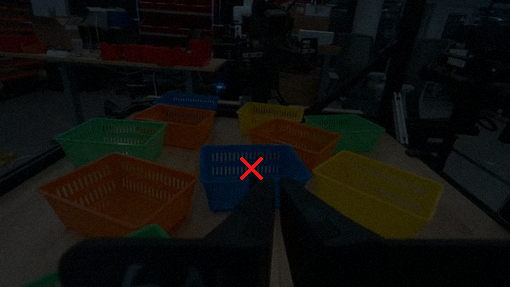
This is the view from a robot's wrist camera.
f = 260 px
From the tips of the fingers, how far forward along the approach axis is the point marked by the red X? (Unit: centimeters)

33.2 centimetres

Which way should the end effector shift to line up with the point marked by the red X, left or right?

Left

